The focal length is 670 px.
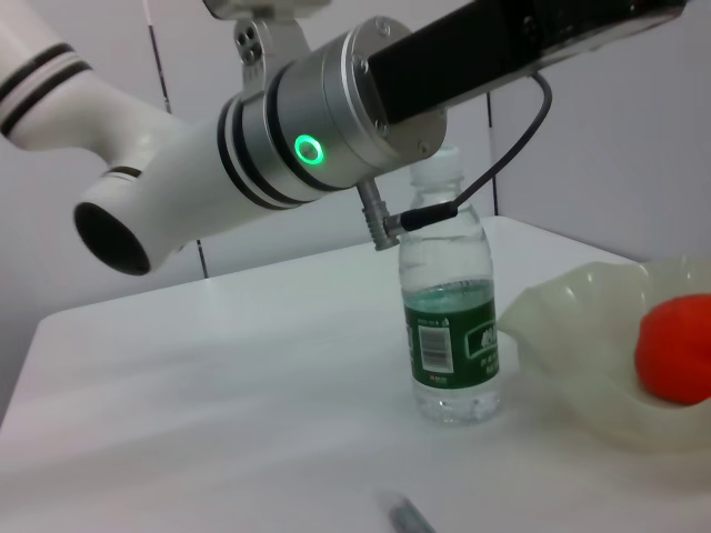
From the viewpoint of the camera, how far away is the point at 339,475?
1.327 ft

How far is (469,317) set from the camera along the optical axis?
1.362 ft

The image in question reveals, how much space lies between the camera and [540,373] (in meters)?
0.419

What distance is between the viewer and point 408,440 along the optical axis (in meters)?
0.430

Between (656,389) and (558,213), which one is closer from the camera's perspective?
(656,389)

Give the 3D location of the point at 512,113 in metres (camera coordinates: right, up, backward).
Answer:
(0.186, 0.192, -0.840)

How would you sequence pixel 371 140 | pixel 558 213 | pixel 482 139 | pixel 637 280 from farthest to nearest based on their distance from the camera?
pixel 482 139, pixel 558 213, pixel 637 280, pixel 371 140

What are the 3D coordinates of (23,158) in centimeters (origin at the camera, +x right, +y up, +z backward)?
(-37.6, 12.2, -75.4)

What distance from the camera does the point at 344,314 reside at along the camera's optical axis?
0.651 metres

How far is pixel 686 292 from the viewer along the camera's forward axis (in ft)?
1.636

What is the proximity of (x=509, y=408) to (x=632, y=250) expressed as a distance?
31.9 centimetres

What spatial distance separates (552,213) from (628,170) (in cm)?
14.5

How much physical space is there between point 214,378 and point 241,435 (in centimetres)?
10.3

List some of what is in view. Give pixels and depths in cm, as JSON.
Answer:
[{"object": "orange", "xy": [674, 348], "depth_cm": 41.4}, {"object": "fruit plate", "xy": [567, 355], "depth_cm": 47.9}, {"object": "bottle", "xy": [450, 322], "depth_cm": 41.4}]

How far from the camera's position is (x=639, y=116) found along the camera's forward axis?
64.1 centimetres

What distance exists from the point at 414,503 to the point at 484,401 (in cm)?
9.3

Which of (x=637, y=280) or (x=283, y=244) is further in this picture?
(x=283, y=244)

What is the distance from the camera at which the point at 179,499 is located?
1.323ft
